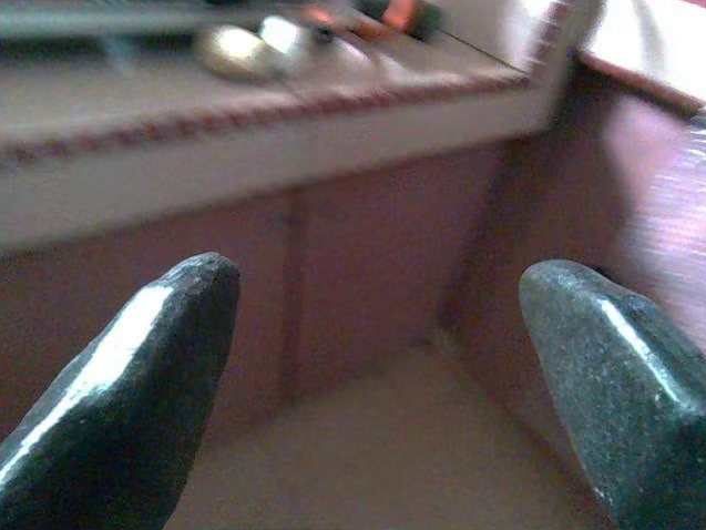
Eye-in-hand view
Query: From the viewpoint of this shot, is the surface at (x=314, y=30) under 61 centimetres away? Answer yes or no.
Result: yes
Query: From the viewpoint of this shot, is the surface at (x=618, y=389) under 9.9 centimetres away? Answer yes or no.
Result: yes
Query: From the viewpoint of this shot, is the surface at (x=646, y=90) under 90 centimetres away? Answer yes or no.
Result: yes
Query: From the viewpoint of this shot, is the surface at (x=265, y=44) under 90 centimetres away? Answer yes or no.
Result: yes
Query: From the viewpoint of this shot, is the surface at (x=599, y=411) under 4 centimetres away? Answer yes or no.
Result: no
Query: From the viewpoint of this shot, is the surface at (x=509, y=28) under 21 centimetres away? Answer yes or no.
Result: no
